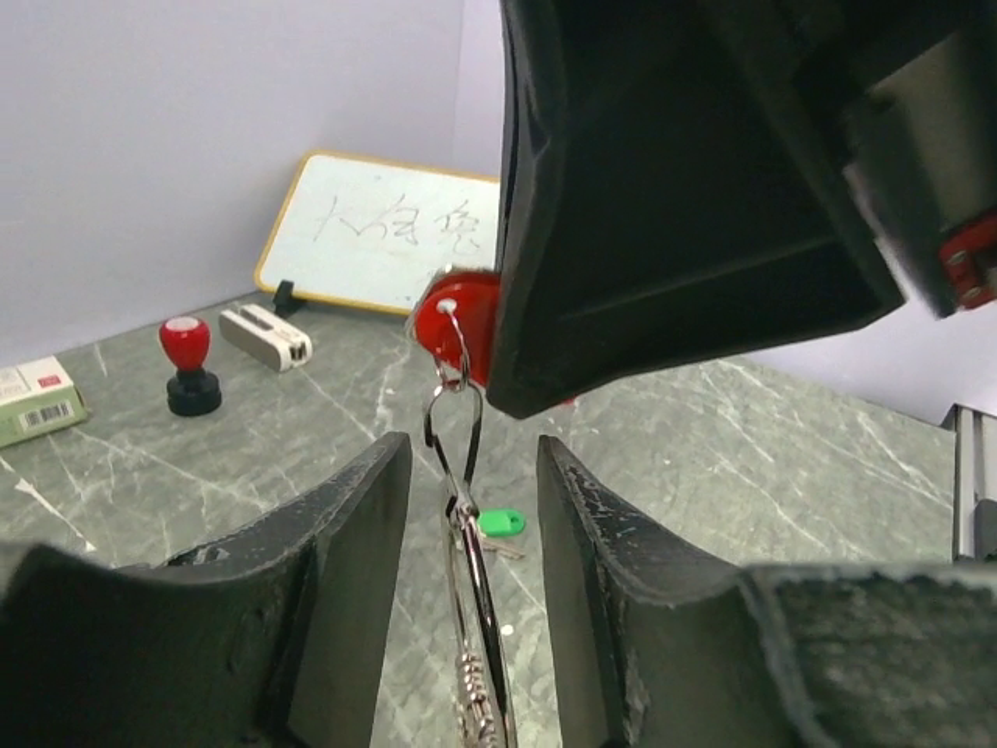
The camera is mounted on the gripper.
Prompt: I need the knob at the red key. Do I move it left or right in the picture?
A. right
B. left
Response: A

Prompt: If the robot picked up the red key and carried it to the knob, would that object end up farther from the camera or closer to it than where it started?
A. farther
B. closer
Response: A

